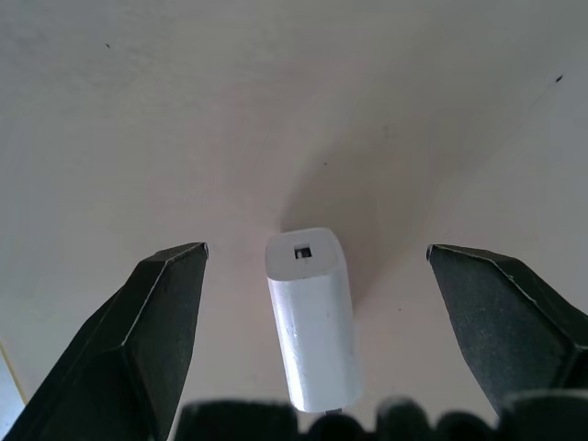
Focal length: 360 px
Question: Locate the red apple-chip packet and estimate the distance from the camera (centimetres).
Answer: no red apple-chip packet visible

Question: Find the white charger and give the pixel.
Answer: 312,317

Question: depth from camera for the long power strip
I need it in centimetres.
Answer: long power strip not visible

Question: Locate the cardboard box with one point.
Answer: no cardboard box in this image

